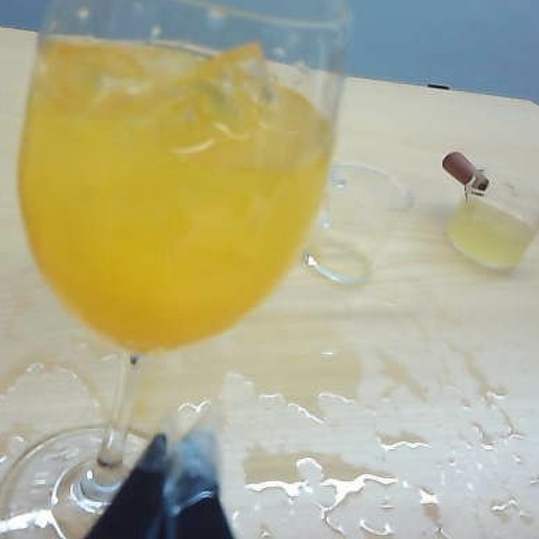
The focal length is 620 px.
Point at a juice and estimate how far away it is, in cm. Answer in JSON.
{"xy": [492, 236], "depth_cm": 47.5}
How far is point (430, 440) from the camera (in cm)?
31.1
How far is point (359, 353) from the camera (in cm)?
35.2
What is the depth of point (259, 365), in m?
0.325
